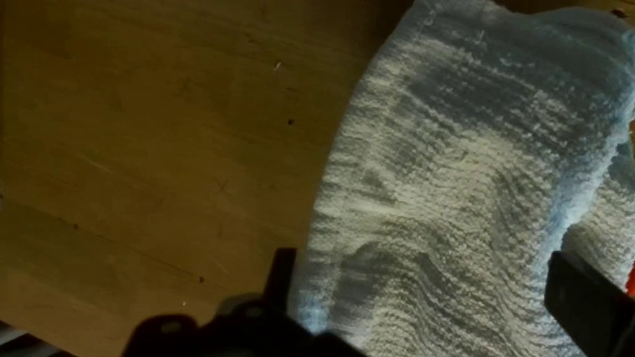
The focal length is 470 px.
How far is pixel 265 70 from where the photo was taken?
35.8 cm

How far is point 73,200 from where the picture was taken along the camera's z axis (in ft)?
1.453

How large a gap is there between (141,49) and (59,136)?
0.392ft

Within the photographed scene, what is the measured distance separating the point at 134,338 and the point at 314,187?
270 millimetres

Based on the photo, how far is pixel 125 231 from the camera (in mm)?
435

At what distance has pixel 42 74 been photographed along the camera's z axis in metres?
0.418

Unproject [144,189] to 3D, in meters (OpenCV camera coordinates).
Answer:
(-0.151, 0.010, 0.417)

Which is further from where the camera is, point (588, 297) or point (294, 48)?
point (294, 48)

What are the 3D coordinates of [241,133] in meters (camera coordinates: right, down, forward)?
(-0.060, -0.035, 0.377)

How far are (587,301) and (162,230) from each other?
364 millimetres

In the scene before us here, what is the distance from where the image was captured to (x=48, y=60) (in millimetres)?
412

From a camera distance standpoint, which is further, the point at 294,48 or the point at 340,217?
the point at 294,48

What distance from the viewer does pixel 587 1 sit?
288 millimetres

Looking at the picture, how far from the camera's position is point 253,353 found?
10.4 cm

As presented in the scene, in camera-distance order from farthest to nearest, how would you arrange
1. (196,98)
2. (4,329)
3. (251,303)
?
(4,329) → (196,98) → (251,303)

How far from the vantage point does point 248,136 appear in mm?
376

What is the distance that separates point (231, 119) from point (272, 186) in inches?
2.45

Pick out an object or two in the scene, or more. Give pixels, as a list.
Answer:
- striped cloth (455, 192)
